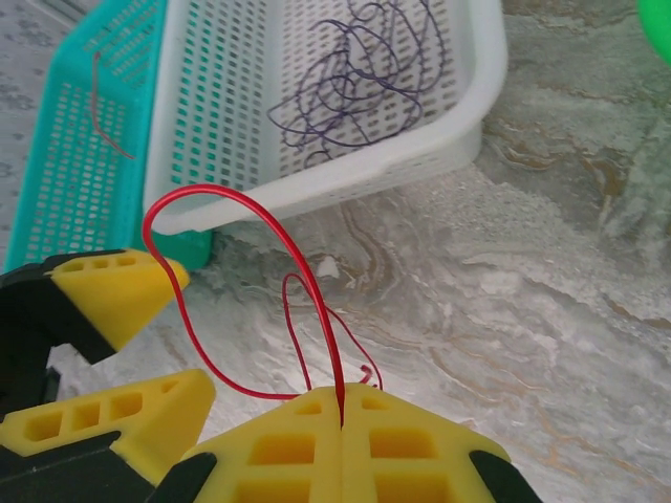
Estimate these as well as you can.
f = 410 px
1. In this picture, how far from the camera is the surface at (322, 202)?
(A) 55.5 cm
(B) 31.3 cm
B
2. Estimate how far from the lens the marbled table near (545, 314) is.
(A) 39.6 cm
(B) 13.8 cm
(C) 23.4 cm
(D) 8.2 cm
C
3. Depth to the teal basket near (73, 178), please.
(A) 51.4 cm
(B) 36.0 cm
A
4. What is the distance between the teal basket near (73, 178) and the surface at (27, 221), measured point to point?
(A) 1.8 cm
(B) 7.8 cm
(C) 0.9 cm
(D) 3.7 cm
B
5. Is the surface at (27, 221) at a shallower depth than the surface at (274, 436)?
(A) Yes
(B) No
B
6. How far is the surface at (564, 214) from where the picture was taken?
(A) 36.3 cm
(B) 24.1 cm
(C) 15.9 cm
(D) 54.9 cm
B
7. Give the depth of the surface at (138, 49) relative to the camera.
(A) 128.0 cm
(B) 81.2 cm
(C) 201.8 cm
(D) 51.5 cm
D
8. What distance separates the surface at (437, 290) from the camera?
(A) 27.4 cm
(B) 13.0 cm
A
